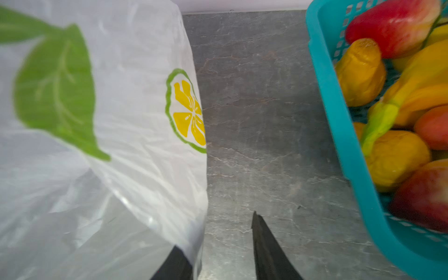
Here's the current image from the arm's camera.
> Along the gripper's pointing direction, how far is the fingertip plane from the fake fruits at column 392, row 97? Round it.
0.07 metres
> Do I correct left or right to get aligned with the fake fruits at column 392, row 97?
Right
